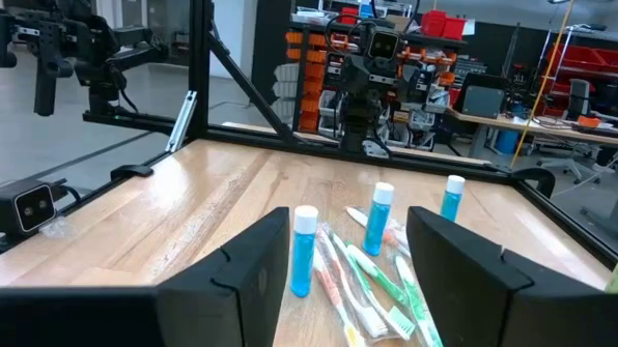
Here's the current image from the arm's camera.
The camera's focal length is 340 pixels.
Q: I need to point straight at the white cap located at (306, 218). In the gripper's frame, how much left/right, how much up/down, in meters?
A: 0.020 m left and 0.104 m down
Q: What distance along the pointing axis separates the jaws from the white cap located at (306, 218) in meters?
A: ~0.180 m
